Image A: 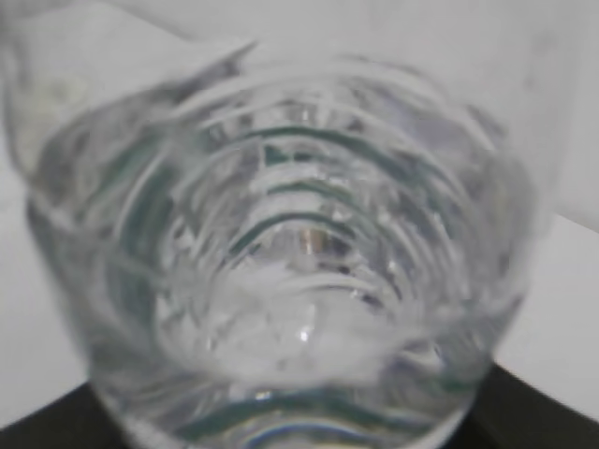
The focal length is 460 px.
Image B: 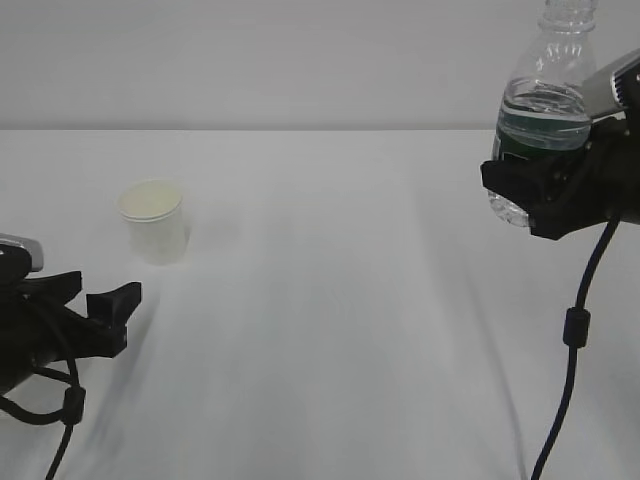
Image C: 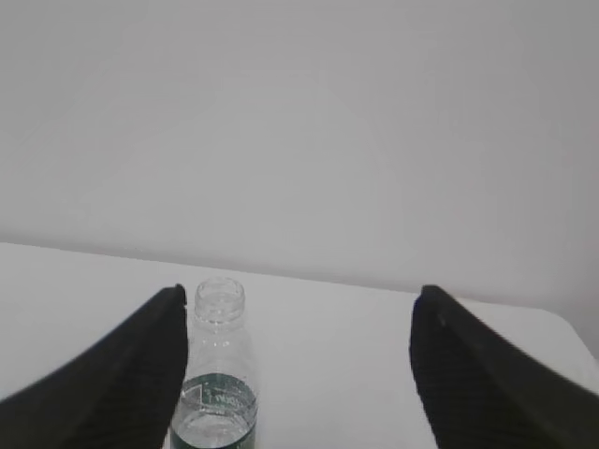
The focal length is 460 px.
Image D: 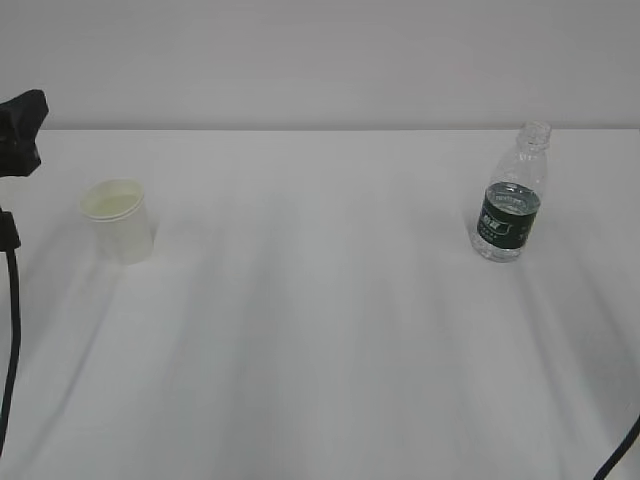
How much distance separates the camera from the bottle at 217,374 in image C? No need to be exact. 281 mm
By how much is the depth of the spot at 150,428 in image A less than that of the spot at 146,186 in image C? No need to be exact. 497 mm
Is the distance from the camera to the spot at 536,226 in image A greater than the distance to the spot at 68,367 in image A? yes
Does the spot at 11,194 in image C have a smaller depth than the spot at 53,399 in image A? no
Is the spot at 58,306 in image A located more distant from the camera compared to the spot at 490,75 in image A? no
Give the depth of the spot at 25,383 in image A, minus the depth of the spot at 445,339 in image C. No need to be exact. 209 mm
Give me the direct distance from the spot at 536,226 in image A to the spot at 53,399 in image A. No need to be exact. 440 mm
